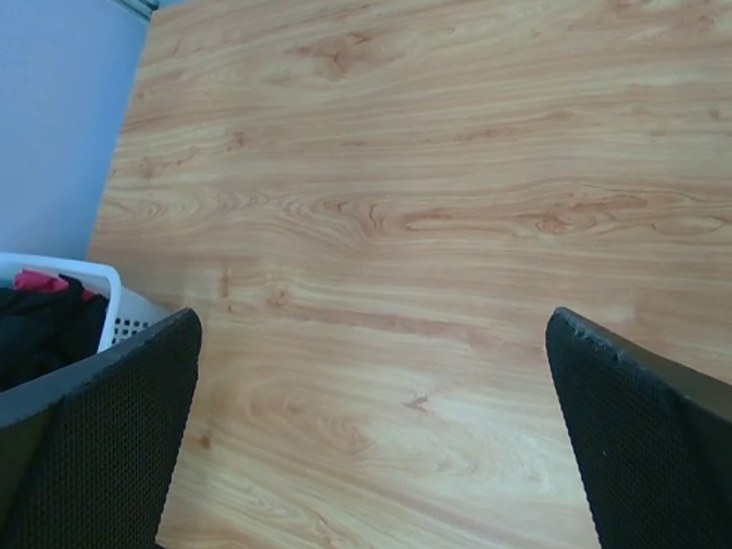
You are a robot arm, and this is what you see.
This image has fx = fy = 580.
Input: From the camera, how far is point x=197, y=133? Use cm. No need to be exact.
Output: 76 centimetres
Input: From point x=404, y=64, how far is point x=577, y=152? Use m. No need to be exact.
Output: 0.21 metres
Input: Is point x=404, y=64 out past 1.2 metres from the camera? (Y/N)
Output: N
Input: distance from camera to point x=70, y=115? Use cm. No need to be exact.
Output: 87 centimetres
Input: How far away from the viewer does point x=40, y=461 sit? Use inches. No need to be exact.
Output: 3 inches
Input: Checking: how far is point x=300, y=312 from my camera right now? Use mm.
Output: 584 millimetres
